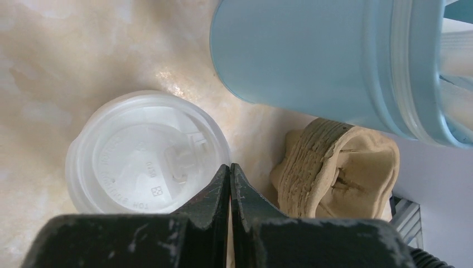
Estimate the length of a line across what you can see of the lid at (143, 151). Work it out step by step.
True size ≈ 10.6 cm
Edges: (67, 152), (228, 150)
Apparent size = √((228 − 67)² + (152 − 150)²) = 161 px
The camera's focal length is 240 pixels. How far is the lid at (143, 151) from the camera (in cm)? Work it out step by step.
Distance from the camera = focal length × true size ÷ apparent size = 240 × 10.6 ÷ 161 = 15.8 cm
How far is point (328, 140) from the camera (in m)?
0.184
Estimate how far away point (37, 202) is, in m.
0.161
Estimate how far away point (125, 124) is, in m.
0.158
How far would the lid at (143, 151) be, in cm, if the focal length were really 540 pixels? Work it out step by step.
Distance from the camera = focal length × true size ÷ apparent size = 540 × 10.6 ÷ 161 = 35.6 cm
